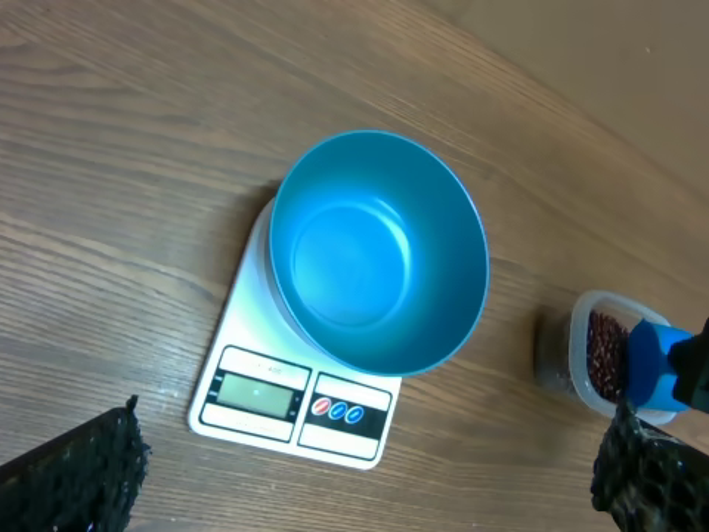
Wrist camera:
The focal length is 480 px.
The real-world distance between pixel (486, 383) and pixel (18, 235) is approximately 16 inches.
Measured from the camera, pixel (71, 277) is 13 inches away.
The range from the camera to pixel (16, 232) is 12 inches.
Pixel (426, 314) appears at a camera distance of 15 inches.
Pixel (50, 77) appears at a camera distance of 13 inches.
